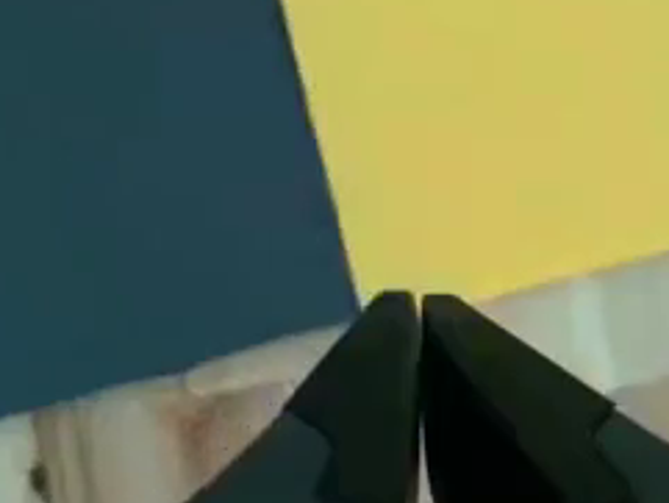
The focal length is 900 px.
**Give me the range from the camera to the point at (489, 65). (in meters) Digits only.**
0.291

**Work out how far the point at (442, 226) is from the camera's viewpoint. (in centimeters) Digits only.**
28.7

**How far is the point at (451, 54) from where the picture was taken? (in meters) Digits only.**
0.290

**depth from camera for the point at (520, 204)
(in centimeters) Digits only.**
29.0

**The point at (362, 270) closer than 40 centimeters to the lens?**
Yes.

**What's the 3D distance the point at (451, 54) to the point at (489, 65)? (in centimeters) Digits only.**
1.3

